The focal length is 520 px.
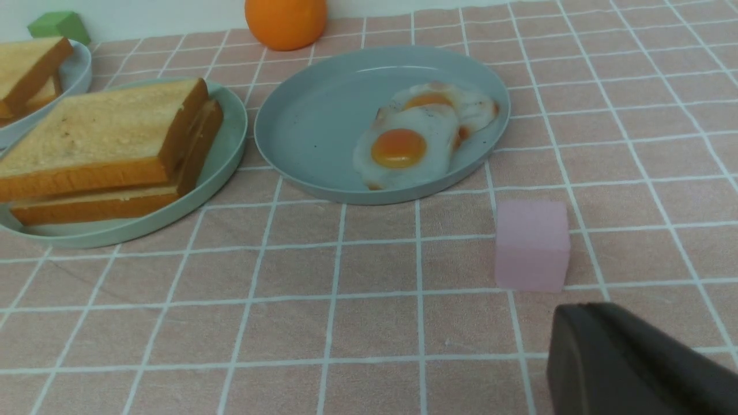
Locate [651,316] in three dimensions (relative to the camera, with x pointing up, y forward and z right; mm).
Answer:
(-61, 305, 163)

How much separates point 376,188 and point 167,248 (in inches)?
6.16

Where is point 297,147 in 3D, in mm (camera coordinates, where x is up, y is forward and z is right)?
(53, 443, -61)

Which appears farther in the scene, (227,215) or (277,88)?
(277,88)

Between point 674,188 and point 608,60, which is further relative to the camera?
point 608,60

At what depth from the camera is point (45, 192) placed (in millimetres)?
371

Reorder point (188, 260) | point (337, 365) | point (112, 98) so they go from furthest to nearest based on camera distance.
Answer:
point (112, 98), point (188, 260), point (337, 365)

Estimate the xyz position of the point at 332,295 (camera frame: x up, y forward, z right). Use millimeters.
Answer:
(-54, 333, -24)

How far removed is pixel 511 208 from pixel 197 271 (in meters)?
0.210

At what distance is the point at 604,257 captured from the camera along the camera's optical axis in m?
0.339

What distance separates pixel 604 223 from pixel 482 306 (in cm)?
11.2

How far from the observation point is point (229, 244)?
0.371m

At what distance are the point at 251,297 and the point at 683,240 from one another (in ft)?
0.932

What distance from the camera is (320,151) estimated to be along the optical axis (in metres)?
0.437

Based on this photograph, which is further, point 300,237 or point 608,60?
point 608,60

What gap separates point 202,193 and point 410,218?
0.158 meters

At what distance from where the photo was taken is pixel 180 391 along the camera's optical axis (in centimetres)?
29.0

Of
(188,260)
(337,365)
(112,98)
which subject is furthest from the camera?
(112,98)

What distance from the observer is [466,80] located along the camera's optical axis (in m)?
0.486

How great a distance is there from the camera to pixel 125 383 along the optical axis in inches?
11.67

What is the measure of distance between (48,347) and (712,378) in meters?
0.346

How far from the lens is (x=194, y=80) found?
1.479 ft

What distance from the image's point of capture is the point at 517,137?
0.437 meters
